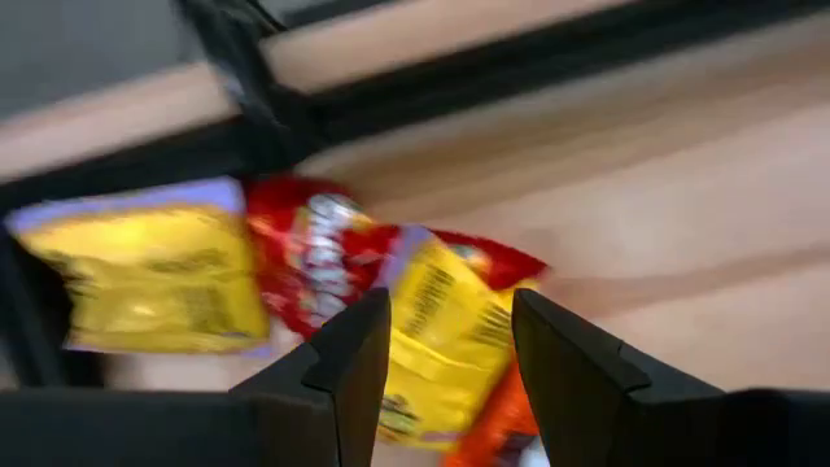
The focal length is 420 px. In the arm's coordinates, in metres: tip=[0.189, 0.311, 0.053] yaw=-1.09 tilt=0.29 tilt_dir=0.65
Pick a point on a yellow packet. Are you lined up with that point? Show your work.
Yellow packet: pixel (446, 323)
Going straight down, the gripper lands at: (453, 294)
Offset right in the image ≈ -0.002 m
Offset up in the image ≈ -0.010 m
Image right, in the arm's axes = (cos(yaw), sin(yaw)) = (cos(-1.09), sin(-1.09)) = (0.462, -0.887)
Image up, in the arm's axes = (-sin(yaw), cos(yaw)) = (0.887, 0.462)
Move = offset right × image right + offset up × image up = -0.002 × (0.462, -0.887) + (-0.010) × (0.887, 0.462) = (-0.010, -0.003) m
New position = tip + move = (0.189, 0.311) + (-0.010, -0.003) = (0.179, 0.308) m
Length of the move = √((-0.010)² + (-0.003)²) = 0.010 m
Lined up (within 0.02 m)? 0.010 < 0.02, so yes
